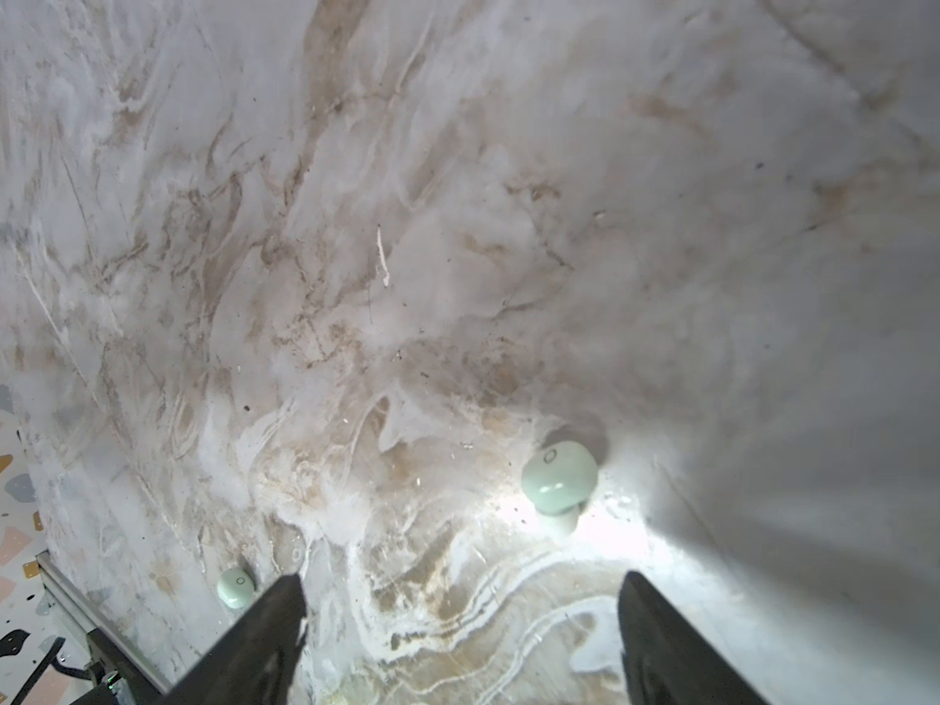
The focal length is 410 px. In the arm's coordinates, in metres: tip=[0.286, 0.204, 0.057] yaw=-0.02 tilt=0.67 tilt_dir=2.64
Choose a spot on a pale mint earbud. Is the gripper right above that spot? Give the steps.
Pale mint earbud: at (561, 473)
Spot straight below the gripper: (532, 513)
Offset right in the image ≈ 0.012 m
Offset up in the image ≈ 0.018 m
Image right, in the arm's axes = (cos(yaw), sin(yaw)) = (cos(-0.02), sin(-0.02)) = (1.000, -0.020)
Image up, in the arm's axes = (-sin(yaw), cos(yaw)) = (0.020, 1.000)
Move = offset right × image right + offset up × image up = 0.012 × (1.000, -0.020) + 0.018 × (0.020, 1.000) = (0.012, 0.018) m
Goal = tip + move = (0.286, 0.204) + (0.012, 0.018) = (0.298, 0.222) m
Length of the move = √(0.012² + 0.018²) = 0.022 m
Lined up (within 0.02 m)? 0.022 ≥ 0.02, so no
